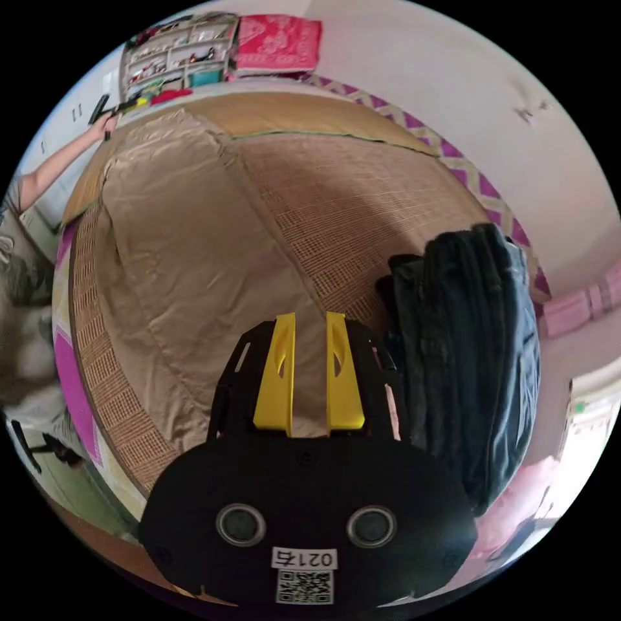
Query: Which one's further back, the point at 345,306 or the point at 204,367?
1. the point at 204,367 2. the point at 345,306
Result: 2. the point at 345,306
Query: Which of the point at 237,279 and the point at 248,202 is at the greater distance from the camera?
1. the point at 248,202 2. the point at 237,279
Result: 1. the point at 248,202
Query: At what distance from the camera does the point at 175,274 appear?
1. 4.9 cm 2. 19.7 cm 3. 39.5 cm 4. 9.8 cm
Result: 2. 19.7 cm
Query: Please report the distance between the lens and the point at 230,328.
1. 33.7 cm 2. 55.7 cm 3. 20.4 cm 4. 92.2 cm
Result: 3. 20.4 cm
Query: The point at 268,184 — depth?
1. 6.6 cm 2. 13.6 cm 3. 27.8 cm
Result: 3. 27.8 cm
